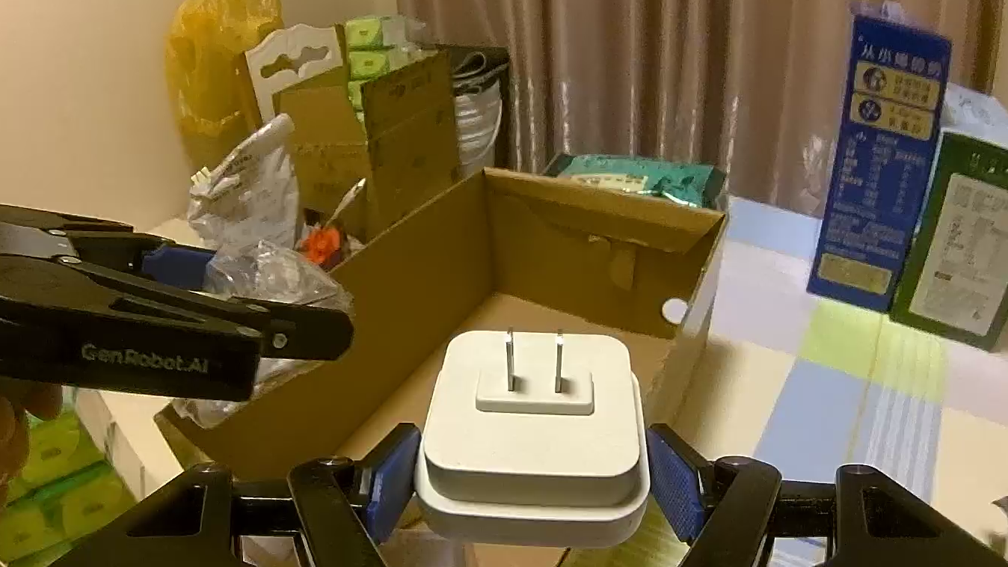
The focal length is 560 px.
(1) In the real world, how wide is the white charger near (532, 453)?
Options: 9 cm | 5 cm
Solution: 5 cm
